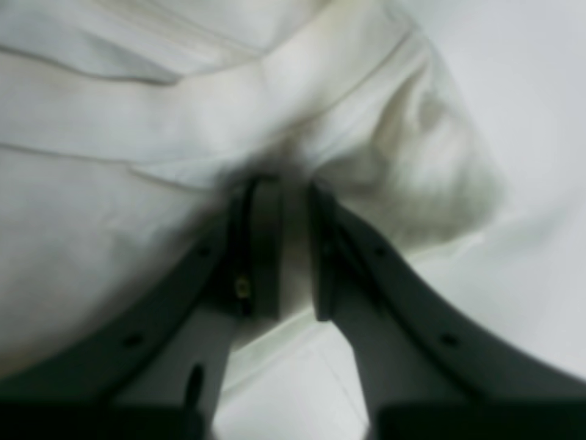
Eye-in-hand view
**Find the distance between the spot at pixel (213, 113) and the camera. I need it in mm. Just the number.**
118

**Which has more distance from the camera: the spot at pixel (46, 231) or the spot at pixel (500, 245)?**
spot at pixel (500, 245)

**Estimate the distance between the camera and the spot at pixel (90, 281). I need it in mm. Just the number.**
119

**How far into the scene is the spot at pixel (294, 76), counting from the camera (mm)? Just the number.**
119

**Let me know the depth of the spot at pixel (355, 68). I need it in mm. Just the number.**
122

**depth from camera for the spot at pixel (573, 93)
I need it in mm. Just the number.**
143

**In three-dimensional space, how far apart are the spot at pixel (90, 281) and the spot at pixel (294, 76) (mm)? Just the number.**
103

